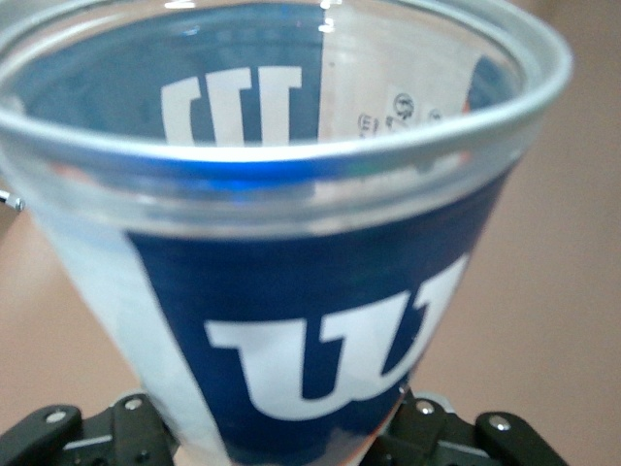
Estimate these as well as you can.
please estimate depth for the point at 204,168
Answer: approx. 10.5cm
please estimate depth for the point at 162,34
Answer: approx. 12.6cm
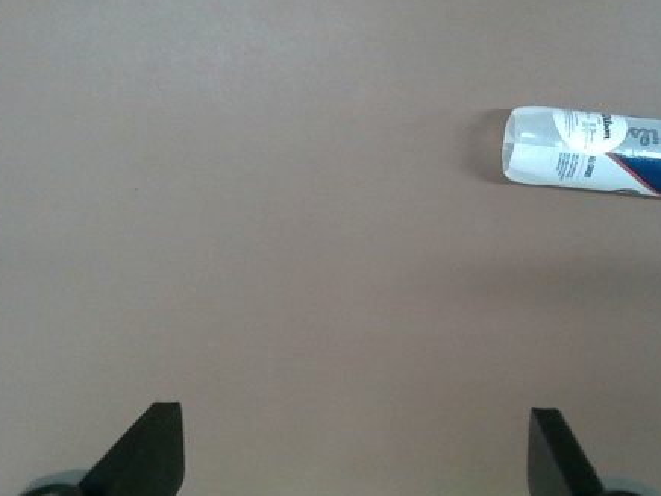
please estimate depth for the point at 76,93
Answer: approx. 63.6cm
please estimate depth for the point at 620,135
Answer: approx. 51.0cm
